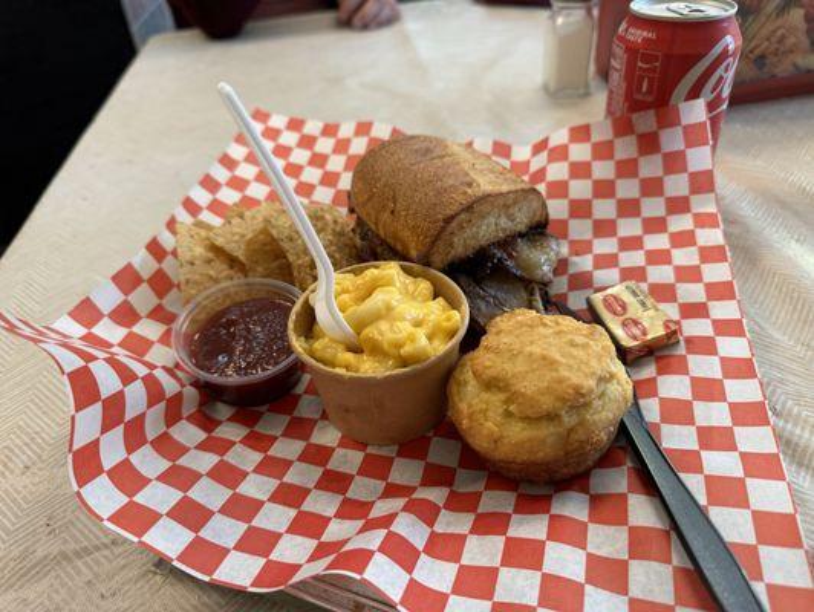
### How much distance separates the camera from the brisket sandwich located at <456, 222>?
The camera is 0.400 meters from the brisket sandwich located at <456, 222>.

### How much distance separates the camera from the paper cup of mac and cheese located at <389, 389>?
The camera is 0.352 meters from the paper cup of mac and cheese located at <389, 389>.

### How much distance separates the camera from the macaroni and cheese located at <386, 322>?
The camera is 0.353 meters from the macaroni and cheese located at <386, 322>.

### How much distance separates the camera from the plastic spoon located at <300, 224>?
The camera is 0.356 meters from the plastic spoon located at <300, 224>.

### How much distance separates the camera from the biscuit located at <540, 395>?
The camera is 0.327 meters from the biscuit located at <540, 395>.

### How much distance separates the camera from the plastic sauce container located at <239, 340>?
The camera is 0.411 meters from the plastic sauce container located at <239, 340>.

